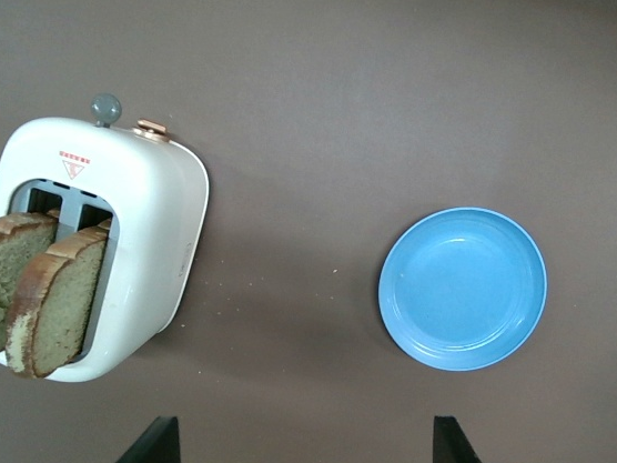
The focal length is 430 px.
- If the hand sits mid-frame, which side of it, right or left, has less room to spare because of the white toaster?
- Left.
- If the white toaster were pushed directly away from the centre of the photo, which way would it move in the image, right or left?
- Left.
